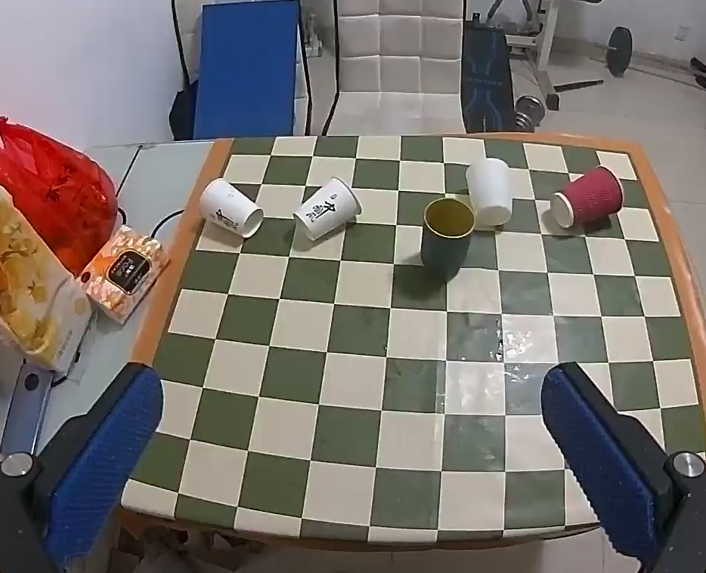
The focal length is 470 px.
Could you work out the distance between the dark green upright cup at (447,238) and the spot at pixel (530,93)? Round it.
about 1.91 m
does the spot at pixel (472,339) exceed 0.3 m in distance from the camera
yes
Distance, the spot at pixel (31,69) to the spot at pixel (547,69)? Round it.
about 2.46 m
